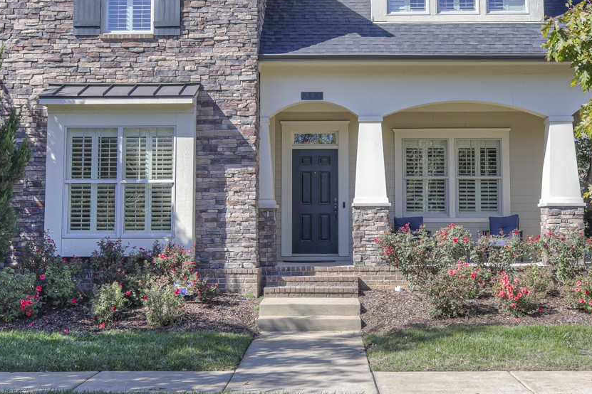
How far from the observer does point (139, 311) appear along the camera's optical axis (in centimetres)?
1083

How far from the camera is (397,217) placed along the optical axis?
47.8ft

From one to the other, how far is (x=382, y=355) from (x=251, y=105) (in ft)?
16.9

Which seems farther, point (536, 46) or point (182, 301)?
point (536, 46)

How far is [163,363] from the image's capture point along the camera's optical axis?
26.9ft

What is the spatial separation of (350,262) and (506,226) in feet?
10.3

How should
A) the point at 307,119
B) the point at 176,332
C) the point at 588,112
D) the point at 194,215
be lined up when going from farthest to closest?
the point at 307,119, the point at 194,215, the point at 176,332, the point at 588,112

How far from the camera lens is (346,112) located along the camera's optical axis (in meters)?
14.5

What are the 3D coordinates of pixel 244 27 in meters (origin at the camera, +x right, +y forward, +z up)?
(-0.86, 12.08, 2.85)

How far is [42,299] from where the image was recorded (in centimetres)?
1110

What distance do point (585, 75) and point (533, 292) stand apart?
4192 mm

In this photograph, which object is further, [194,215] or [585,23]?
[194,215]

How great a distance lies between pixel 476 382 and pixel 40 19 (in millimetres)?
9199

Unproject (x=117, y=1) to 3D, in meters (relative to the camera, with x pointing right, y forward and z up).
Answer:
(-3.03, 12.31, 3.34)

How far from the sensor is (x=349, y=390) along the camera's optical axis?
7.13m

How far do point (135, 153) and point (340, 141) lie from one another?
4.36m

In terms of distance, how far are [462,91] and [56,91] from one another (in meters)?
6.95

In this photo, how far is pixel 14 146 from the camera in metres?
11.3

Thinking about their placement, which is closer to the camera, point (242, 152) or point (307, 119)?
point (242, 152)

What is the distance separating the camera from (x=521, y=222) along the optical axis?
14.7 m

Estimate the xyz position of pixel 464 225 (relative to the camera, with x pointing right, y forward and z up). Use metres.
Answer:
(3.41, 14.79, -0.56)

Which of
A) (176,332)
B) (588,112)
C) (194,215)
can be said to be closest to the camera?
(588,112)

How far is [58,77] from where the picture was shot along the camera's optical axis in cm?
1222
